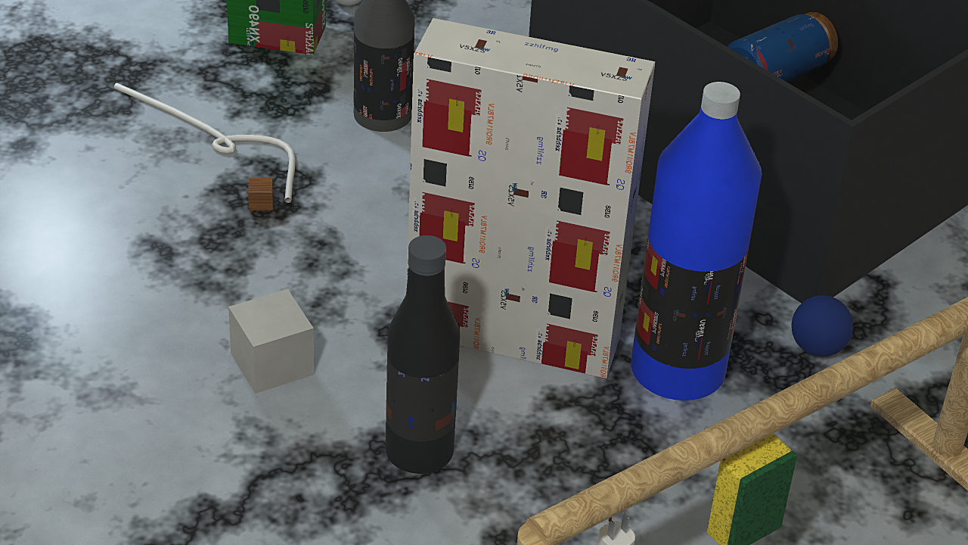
Say how far the cube located at 260,194 is from the sponge located at 752,492. (in m)
0.65
What's the length of the vector from the surface at 207,202 to the bottle located at 696,252, in m?
0.55
Depth reading at the bottle located at 696,252, in m?
1.65
I'm wondering how far the surface at 274,362 is from the surface at 192,82. (in m)
0.48
In this picture, how far from the camera is the surface at 274,362, in m?
1.73
Let me know the depth of the sponge located at 752,492. (in m)
1.49
Camera-to-surface at 192,82 range, in m?
2.09
how far away is the cube located at 260,194 from the camera in this shot
(in m)
1.92
